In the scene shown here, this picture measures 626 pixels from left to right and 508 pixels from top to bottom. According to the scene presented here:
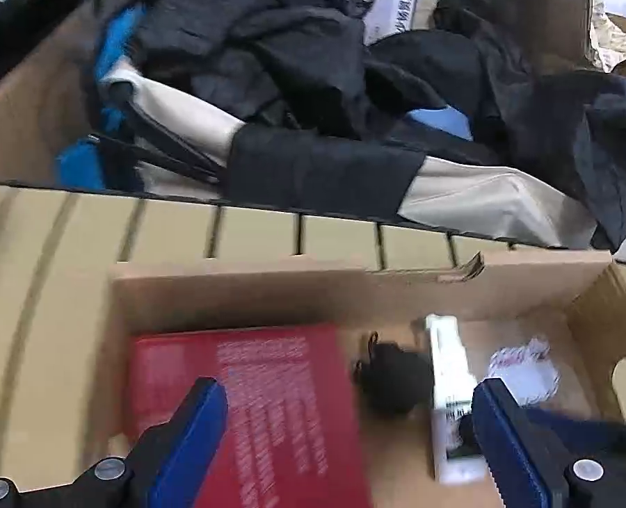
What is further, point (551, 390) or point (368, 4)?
point (368, 4)

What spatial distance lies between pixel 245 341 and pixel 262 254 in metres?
0.090

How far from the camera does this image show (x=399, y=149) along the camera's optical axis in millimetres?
343

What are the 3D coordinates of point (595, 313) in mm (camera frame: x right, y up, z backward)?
(202, -41, -258)

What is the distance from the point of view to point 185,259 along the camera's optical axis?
269 mm

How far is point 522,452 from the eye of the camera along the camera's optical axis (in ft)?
0.239

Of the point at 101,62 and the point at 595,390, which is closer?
the point at 595,390

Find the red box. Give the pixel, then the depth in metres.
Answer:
[273,420], 0.181 metres

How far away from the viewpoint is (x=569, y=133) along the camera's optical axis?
0.321 meters

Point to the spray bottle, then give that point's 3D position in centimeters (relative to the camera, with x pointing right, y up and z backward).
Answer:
(447,386), at (7.1, -7.1, -21.4)

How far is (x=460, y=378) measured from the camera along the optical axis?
21.9 cm

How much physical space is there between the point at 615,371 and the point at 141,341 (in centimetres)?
30.2

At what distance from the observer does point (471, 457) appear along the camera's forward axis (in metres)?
0.193

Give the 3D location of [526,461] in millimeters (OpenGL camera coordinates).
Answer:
(42, -41, -70)

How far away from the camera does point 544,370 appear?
0.846 feet

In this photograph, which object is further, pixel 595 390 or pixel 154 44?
pixel 154 44

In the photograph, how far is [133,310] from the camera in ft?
0.626

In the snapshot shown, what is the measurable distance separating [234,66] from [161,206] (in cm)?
16.4

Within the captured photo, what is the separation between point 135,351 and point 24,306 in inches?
4.24
